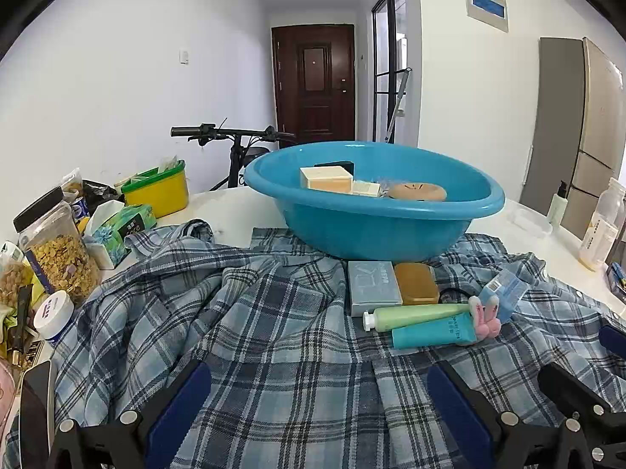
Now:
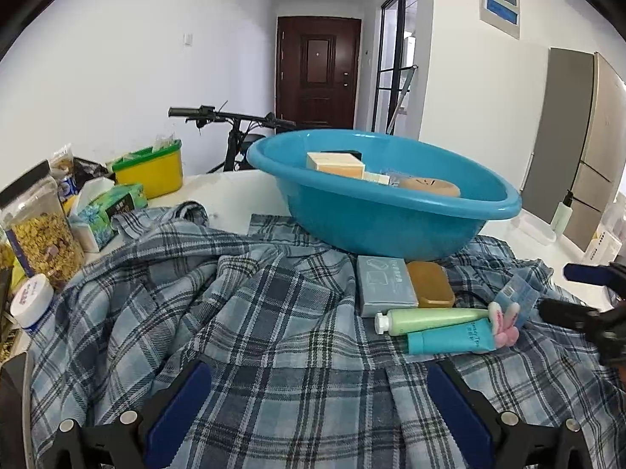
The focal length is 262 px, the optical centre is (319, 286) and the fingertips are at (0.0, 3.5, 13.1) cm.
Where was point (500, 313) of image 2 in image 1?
[480, 306]
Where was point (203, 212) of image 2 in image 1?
[208, 229]
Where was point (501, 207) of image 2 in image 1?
[484, 205]
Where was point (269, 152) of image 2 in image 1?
[264, 171]
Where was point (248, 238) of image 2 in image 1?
[249, 251]
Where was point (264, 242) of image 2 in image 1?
[264, 254]
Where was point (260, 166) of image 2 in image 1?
[256, 186]
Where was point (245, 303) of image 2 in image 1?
[246, 309]
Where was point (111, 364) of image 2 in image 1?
[131, 365]
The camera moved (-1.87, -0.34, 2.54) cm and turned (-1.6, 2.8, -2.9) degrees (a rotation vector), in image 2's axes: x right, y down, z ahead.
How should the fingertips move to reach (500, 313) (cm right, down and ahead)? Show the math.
In image 1: (480, 306)
Lens distortion: too large to triangulate
Depth ≈ 17.0 cm
Right of the camera ≈ 14.3 cm
Down from the camera ≈ 2.1 cm
Offset = (right, down, depth) - fingertips = (14.3, 2.1, 17.0) - (0.0, 3.5, 13.1) = (14.3, -1.4, 3.9) cm
Between the fingers? no
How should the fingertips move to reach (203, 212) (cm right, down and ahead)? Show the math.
In image 1: (208, 229)
Lens distortion: too large to triangulate
Depth ≈ 30.0 cm
Right of the camera ≈ -14.7 cm
Down from the camera ≈ -9.5 cm
Offset = (right, down, depth) - fingertips = (-14.7, -9.5, 30.0) - (0.0, 3.5, 13.1) = (-14.7, -13.0, 16.9) cm
Between the fingers? no
